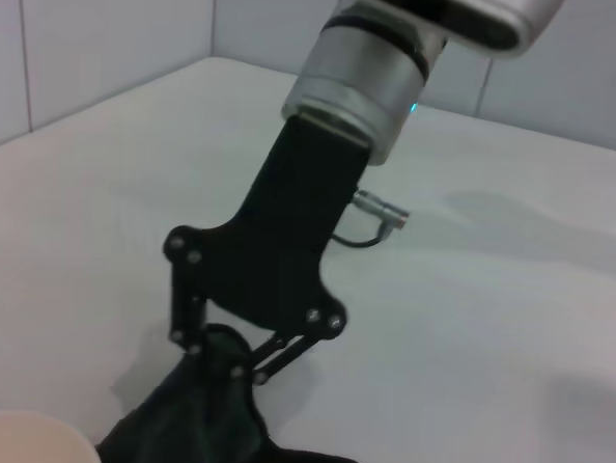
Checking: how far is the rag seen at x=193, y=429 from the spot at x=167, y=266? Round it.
0.19 m

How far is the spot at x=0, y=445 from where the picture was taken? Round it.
0.22 m

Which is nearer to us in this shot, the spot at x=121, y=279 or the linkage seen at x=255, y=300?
the linkage seen at x=255, y=300

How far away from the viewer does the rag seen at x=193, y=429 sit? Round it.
0.28 m

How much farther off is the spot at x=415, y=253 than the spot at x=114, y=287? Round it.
0.10 m

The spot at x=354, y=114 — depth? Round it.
0.26 m

